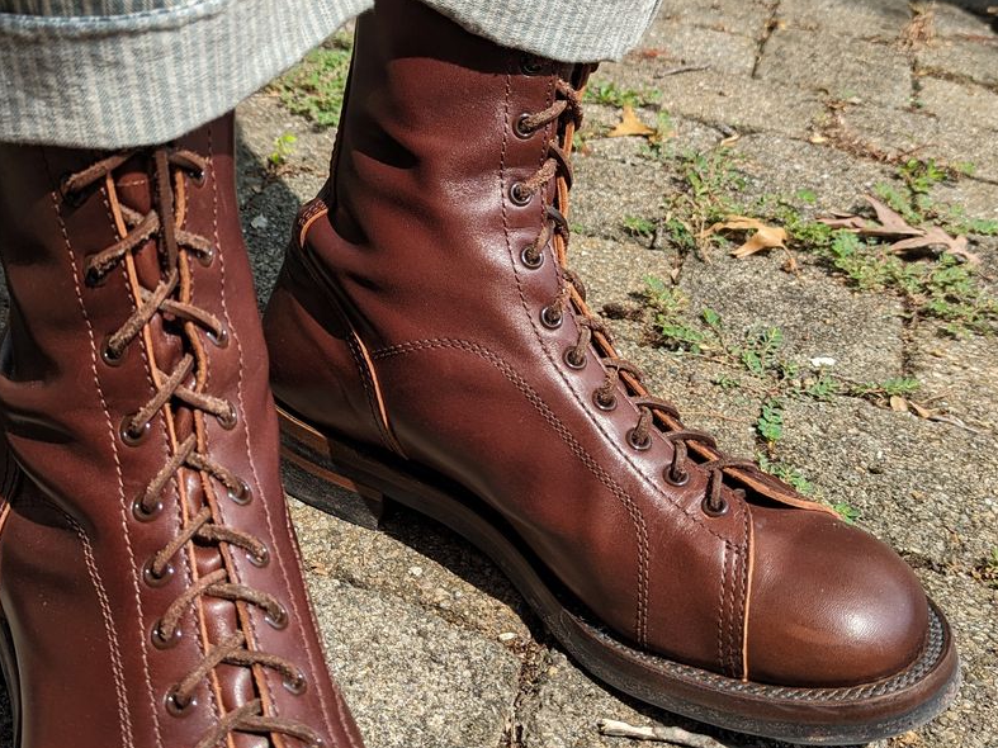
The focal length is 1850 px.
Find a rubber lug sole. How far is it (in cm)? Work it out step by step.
Pixel: (595, 642)
Endpoints: (285, 465), (898, 733)
Size in pixels = √((898 - 285)² + (733 - 465)²) = 669 px
True size ≈ 22.1 cm
Depth = focal length × true size / size in pixels = 1850 × 22.1 / 669 = 61.1 cm
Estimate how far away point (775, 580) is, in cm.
58.6
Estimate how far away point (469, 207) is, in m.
0.616
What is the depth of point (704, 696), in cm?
59.6
